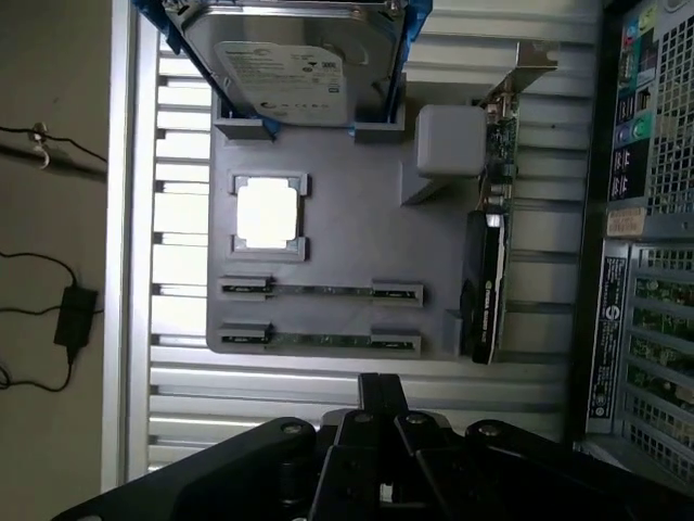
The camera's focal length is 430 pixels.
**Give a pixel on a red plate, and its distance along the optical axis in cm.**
I can't answer that: there isn't a red plate in the photo.

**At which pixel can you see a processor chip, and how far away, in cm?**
(268, 212), 30.6cm

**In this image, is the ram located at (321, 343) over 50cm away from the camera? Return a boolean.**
False

